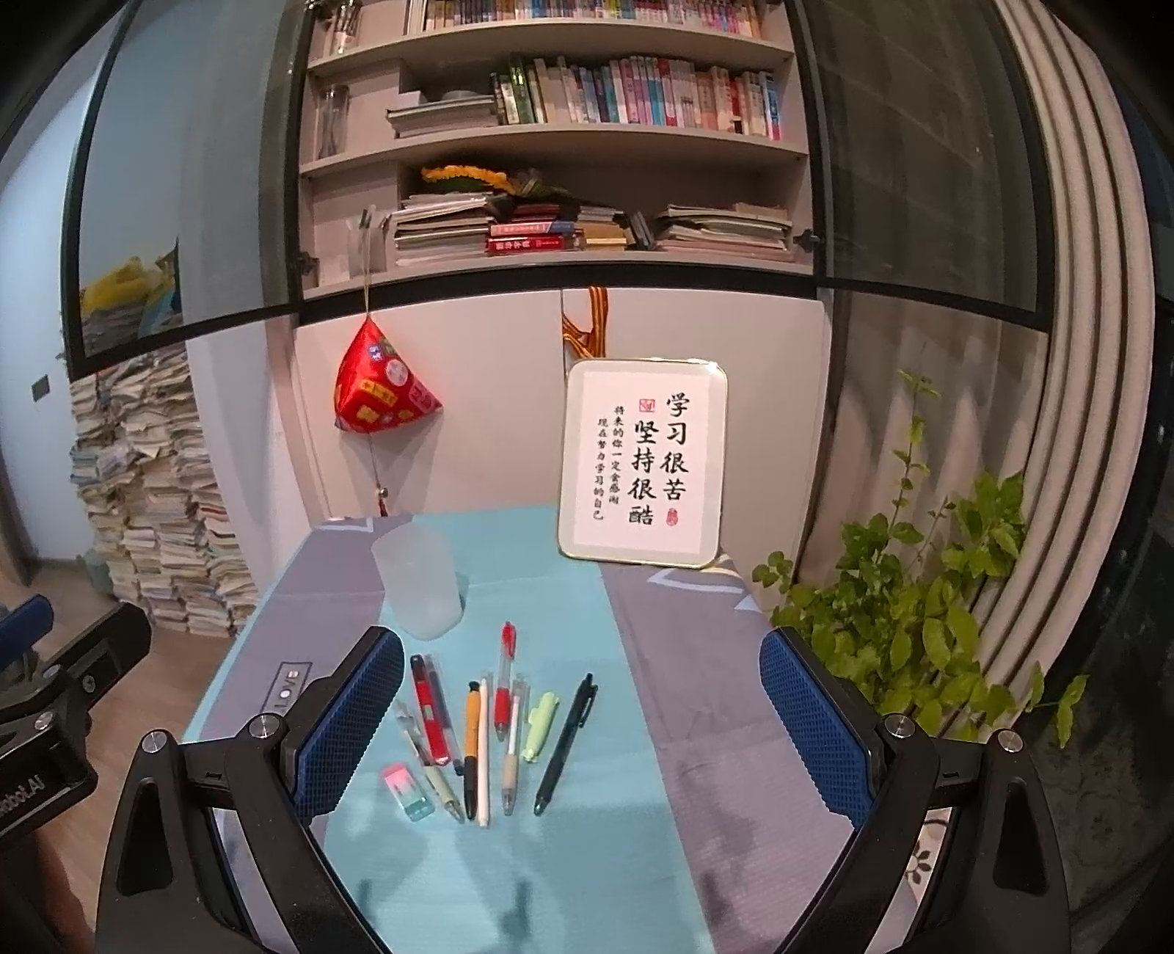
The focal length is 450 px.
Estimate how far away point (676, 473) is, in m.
0.514
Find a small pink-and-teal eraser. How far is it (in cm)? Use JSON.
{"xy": [408, 791], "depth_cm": 25.9}
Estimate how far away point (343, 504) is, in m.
0.860
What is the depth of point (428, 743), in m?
0.309
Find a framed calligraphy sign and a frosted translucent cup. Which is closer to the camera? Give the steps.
Framed calligraphy sign: at (643, 463), depth: about 52.2 cm
Frosted translucent cup: at (419, 584), depth: about 39.7 cm
Depths: 39.7 < 52.2
Closer: frosted translucent cup
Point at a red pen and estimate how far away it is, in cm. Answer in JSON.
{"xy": [430, 709], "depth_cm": 33.6}
